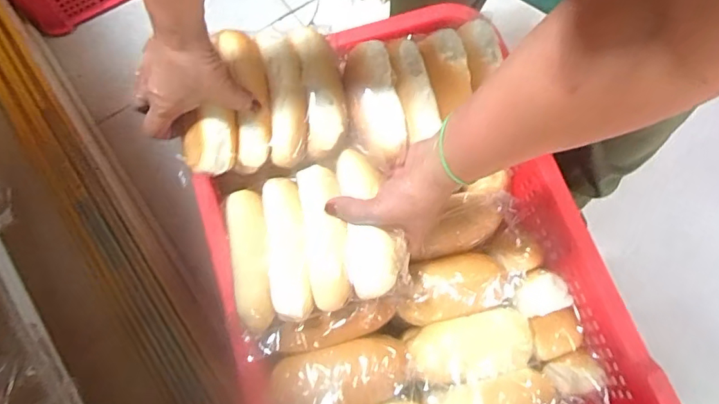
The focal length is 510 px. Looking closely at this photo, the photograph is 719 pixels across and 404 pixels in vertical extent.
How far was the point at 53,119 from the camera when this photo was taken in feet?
2.411

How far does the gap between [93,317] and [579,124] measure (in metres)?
0.635

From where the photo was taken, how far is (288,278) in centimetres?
45.9

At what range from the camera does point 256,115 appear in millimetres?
483

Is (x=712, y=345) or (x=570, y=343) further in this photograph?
(x=712, y=345)

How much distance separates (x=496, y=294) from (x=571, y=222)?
0.104 metres

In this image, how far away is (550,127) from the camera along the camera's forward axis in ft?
0.915

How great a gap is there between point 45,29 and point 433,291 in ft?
2.931

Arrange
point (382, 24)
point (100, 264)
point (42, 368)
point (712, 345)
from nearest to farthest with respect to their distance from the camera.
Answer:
1. point (42, 368)
2. point (382, 24)
3. point (100, 264)
4. point (712, 345)

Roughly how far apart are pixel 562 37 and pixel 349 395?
1.195ft

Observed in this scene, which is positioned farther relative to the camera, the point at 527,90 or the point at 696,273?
the point at 696,273

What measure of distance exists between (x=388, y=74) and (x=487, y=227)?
192mm

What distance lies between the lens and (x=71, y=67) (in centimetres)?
92.9

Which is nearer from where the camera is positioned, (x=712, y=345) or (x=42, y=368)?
(x=42, y=368)

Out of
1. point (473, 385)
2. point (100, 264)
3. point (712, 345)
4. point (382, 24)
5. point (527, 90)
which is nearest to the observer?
point (527, 90)

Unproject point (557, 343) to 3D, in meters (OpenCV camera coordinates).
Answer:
(0.195, 0.140, 0.513)

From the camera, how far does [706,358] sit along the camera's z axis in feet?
2.756

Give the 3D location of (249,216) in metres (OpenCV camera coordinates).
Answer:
(-0.105, 0.014, 0.485)

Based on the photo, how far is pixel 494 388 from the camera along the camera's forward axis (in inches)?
19.57

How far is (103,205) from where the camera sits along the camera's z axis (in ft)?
2.363

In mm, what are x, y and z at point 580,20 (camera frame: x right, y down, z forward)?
(104, -85, 244)

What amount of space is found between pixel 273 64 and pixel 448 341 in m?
0.326

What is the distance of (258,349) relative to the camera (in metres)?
0.483
